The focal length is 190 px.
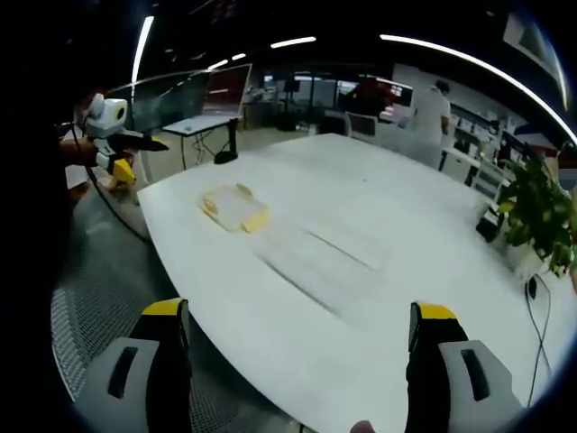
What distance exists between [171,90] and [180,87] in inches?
10.31

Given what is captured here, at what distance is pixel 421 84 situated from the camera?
3.373 meters

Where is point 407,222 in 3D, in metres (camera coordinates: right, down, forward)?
(0.275, 0.007, 0.414)

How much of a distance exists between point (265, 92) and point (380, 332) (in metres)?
5.566

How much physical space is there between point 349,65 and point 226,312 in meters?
4.947

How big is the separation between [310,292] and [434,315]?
20.1 centimetres

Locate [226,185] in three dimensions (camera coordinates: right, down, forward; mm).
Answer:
(-194, -95, 502)

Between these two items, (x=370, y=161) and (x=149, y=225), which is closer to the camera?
(x=149, y=225)

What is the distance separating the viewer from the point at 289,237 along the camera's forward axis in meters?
0.350

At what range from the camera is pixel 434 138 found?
5.987 ft

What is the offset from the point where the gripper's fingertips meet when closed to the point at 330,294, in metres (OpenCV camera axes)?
(0.038, 0.053, 0.131)

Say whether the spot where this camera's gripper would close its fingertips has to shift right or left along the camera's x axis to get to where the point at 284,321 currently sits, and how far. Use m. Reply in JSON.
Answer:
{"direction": "left", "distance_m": 0.027}

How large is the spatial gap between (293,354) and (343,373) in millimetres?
65

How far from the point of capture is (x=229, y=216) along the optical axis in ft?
1.277

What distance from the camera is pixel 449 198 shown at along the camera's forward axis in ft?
1.849

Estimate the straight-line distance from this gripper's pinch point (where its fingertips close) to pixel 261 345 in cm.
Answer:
12.8

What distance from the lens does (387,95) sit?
2511mm

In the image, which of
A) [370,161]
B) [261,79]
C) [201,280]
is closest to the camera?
[201,280]

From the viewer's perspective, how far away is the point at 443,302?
0.232m

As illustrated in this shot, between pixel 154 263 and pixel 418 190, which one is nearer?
pixel 154 263

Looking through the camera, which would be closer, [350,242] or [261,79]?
[350,242]

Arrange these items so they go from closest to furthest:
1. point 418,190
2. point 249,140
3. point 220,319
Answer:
point 220,319
point 418,190
point 249,140

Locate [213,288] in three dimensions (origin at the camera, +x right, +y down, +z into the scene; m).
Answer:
(-0.123, 0.102, 0.251)

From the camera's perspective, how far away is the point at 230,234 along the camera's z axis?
1.136 feet

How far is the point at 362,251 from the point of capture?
33.1cm

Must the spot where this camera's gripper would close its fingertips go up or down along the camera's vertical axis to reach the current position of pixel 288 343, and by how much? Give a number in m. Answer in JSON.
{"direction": "down", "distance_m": 0.095}

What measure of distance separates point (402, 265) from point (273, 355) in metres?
0.263
